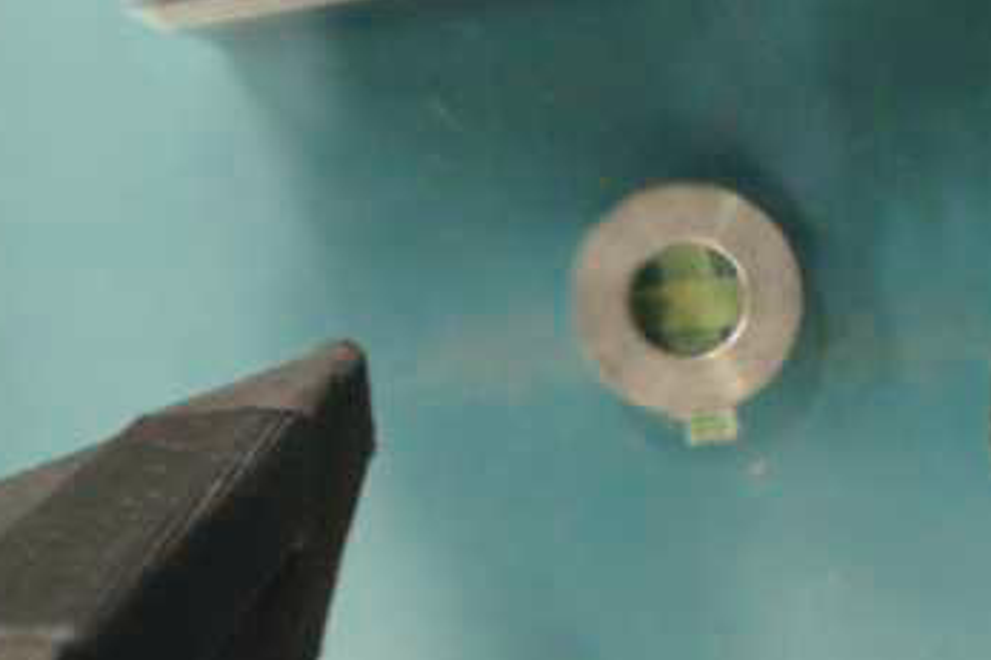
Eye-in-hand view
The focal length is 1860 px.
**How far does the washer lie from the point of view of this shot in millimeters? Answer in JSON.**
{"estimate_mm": 190}

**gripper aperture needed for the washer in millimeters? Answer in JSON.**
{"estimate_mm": 23}

